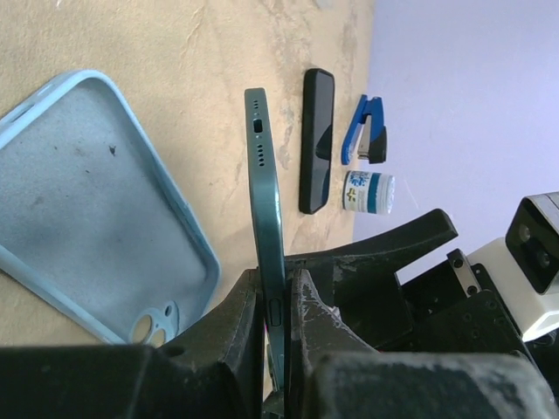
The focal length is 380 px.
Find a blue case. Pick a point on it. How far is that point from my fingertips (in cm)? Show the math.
Where the fingertips would meet: pixel (279, 276), depth ≈ 14.8 cm
Blue case: pixel (55, 195), depth ≈ 14.2 cm
Ahead = object depth - fingertip depth = 14.2 - 14.8 = -0.6 cm
Right of the fingertips ≈ -8.5 cm
Down from the fingertips ≈ -3.1 cm
Total distance = sqrt(ahead^2 + right^2 + down^2) = sqrt((-0.6)^2 + (-8.5)^2 + (-3.1)^2) = 9.1 cm
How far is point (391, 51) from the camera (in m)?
0.661
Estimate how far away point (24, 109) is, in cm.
12.6
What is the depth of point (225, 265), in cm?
27.0
